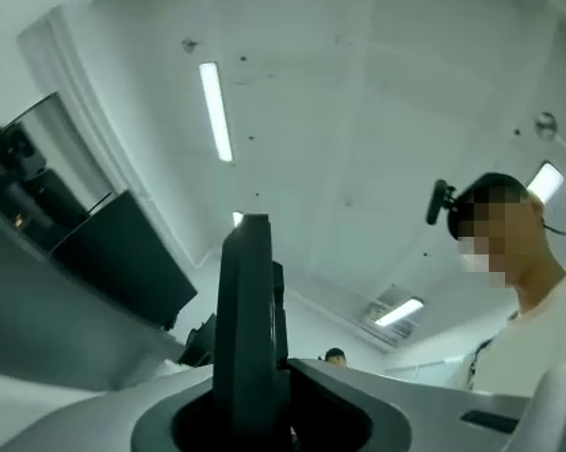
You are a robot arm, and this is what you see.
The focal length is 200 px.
Question: how far away is point (321,130) from the camera in this shot
Answer: 2.61m.

Question: Which one is closer up, point (270,71) or point (299,263)?
Answer: Point (270,71).

Question: What's the camera's distance to point (385,428)?
Answer: 0.04m.

Question: I want to know how far point (393,199) is from the camera.
Answer: 2.75m.

Question: How far does the camera sit from point (409,196)?
Answer: 2.60m.

Question: Along the viewing direction, how far away is point (220,84)?
Answer: 2.05m.

Question: Measure the straight-line distance from point (220,84) to point (270,71).
Answer: 0.69m.

